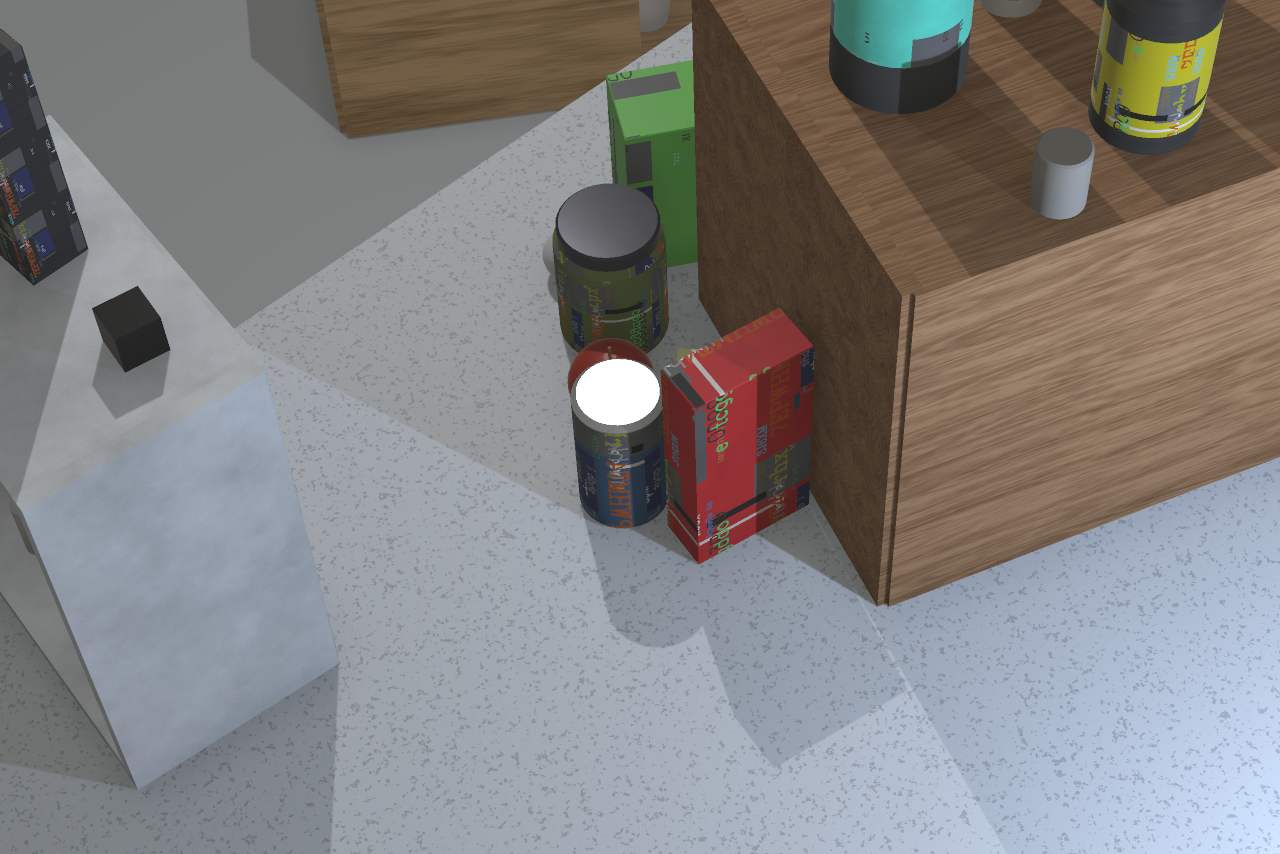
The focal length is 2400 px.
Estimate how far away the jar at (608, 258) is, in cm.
178.8
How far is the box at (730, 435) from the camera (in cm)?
174.7
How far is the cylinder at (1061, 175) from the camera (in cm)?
143.5
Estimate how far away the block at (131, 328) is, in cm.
142.0
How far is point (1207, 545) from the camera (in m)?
1.71
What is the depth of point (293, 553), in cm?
155.1
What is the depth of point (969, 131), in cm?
149.6
